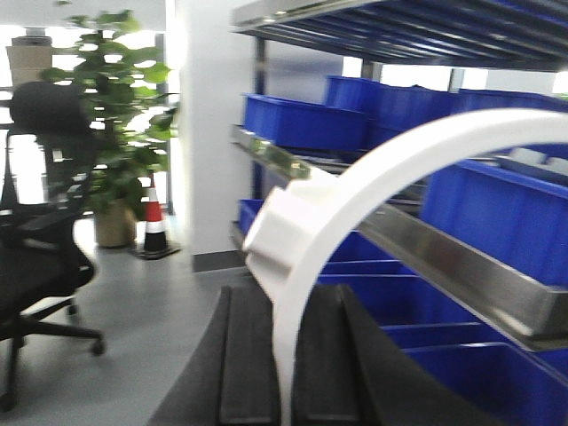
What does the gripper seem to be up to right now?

Holding a curved white object

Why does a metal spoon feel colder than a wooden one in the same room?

Metal conducts heat away from your hand faster than wood does.

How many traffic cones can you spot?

There is one traffic cone.

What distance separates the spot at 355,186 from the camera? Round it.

0.09 m

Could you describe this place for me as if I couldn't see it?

It is a bright indoor space with a grey floor and racks of blue bins on the right. On the left there is a black office chair, with a leafy potted plant and a traffic cone behind it. A curved white object fills much of the foreground, above the dark gripper fingers at the bottom.

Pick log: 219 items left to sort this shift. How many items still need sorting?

219 items

